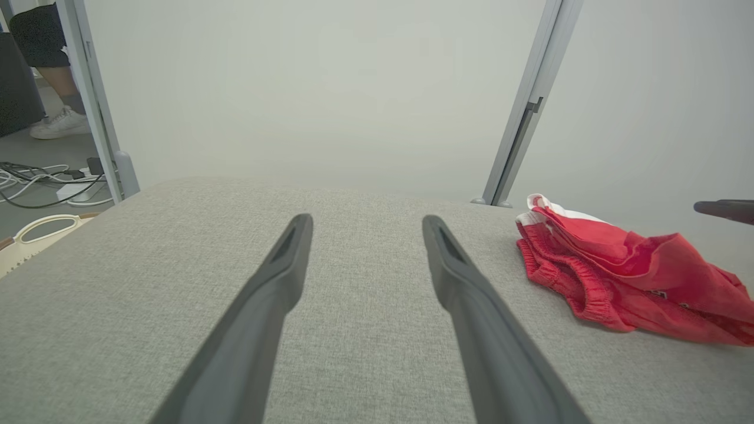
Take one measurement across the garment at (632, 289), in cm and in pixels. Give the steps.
Real size: about 8.2 cm
Opposite edges: (621, 332), (647, 237)
Size in the image = sqrt((647 - 621)^2 + (332 - 237)^2) = 98 px
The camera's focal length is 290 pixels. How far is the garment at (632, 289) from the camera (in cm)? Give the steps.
Depth = focal length * real size / size in the image = 290 * 8.2 / 98 = 24.3 cm
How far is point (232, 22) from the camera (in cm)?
60.6
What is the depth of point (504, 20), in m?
0.567
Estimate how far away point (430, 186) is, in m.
0.752
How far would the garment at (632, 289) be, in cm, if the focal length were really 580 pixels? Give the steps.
Depth = focal length * real size / size in the image = 580 * 8.2 / 98 = 48.5 cm
